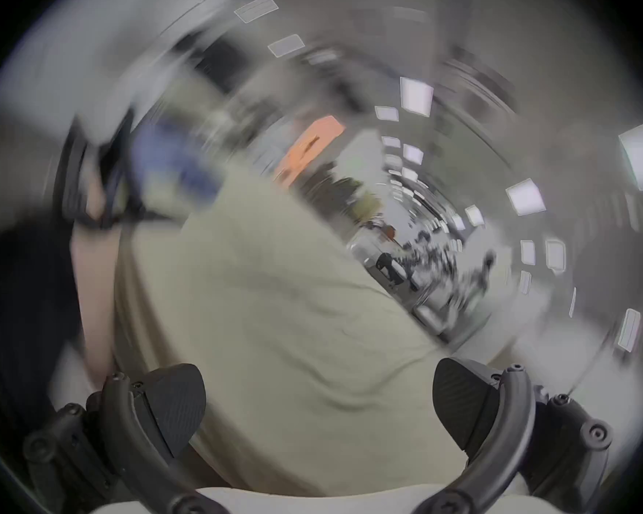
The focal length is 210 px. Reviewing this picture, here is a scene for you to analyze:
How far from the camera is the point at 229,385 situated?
0.729 ft

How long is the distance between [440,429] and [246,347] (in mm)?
516

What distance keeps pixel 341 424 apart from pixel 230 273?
13.82 inches

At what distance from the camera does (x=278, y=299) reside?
44.1cm

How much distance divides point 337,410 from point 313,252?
23.59 inches

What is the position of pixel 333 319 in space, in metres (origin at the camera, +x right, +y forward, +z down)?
(0.032, 0.516, 0.161)

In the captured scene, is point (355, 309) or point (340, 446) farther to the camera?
point (355, 309)

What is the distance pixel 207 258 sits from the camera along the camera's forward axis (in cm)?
38.7

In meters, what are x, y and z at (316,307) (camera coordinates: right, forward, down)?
(-0.014, 0.511, 0.126)

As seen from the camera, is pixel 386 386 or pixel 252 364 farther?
pixel 386 386

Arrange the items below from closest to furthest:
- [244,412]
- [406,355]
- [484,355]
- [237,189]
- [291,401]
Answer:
[244,412], [291,401], [406,355], [237,189], [484,355]

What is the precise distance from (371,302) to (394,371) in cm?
33.5

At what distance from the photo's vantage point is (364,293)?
0.819m

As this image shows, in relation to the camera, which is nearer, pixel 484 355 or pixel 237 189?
pixel 237 189

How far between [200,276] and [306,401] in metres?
0.283

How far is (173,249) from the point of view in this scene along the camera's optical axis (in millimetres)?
336

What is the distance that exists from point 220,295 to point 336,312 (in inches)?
12.69

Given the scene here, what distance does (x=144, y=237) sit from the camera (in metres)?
0.298

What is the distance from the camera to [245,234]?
1.844 ft

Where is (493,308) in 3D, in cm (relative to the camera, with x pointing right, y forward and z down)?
(306.5, 278.5, 87.6)

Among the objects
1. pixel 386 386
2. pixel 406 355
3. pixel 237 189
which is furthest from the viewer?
pixel 237 189

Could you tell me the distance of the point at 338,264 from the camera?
909mm

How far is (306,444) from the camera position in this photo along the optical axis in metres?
0.206
